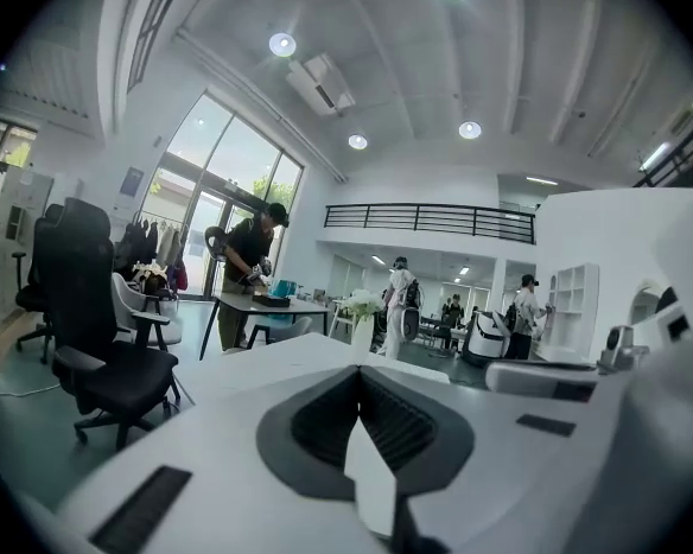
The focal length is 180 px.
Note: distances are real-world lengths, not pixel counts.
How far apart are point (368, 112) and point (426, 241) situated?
3.77 meters

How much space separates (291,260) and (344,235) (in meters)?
1.67

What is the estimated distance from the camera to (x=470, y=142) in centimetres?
366.0

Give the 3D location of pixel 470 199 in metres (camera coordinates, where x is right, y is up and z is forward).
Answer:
(3.035, 1.915, 3.669)

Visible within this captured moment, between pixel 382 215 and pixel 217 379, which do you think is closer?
pixel 217 379

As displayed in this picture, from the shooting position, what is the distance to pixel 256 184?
3898 millimetres

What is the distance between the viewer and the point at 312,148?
4.34 metres

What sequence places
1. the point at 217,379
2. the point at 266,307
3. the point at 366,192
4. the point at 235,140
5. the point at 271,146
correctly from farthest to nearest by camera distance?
the point at 366,192
the point at 271,146
the point at 235,140
the point at 266,307
the point at 217,379

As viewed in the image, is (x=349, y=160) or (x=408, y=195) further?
(x=349, y=160)

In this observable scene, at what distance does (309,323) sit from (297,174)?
203.53 inches

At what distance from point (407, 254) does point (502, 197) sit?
3.44 meters

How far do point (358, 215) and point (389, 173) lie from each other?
5.165 feet

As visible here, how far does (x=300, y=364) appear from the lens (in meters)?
0.59

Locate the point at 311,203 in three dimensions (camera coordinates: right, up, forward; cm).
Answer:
(-105.5, 220.0, 510.7)

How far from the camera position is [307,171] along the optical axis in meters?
4.74

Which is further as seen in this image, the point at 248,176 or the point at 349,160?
the point at 349,160

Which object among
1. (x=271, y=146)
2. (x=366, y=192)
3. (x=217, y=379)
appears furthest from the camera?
(x=366, y=192)

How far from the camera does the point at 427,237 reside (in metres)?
3.99

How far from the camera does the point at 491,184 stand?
3.44 meters

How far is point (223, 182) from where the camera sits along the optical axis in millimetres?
3200

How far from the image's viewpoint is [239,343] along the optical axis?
3.968 ft

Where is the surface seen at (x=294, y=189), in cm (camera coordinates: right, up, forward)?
(-151.4, 255.7, 484.2)

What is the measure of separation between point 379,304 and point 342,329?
361.6cm
